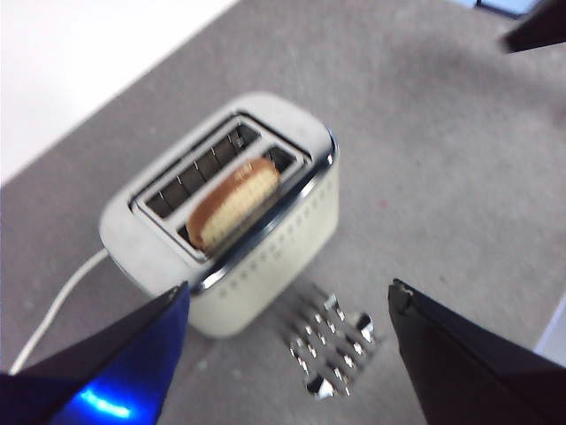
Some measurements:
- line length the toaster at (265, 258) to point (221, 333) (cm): 13.3
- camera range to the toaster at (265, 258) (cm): 41.1
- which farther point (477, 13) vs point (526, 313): point (477, 13)
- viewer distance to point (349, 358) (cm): 48.9
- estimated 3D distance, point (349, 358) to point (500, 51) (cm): 58.4
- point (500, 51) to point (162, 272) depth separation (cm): 32.9
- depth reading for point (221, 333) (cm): 48.2
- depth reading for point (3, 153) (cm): 66.3
